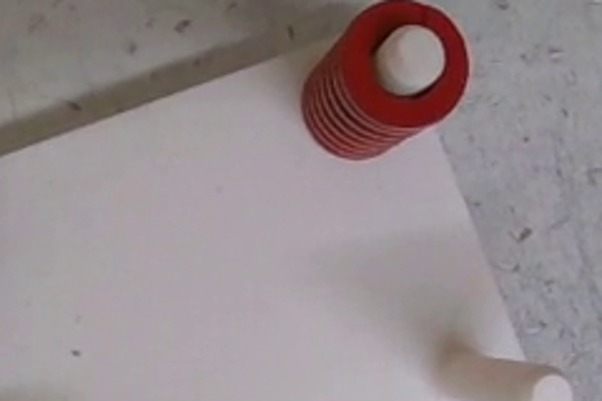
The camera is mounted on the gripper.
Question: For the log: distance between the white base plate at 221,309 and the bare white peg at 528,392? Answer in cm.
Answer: Around 8.6 centimetres, point to point.

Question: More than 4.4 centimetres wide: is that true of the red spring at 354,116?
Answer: No

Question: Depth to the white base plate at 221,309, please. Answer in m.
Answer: About 0.259 metres.

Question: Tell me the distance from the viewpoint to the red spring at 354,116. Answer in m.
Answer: Estimated at 0.224 metres.

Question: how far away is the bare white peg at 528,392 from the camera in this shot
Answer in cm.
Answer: Roughly 21.5 centimetres.

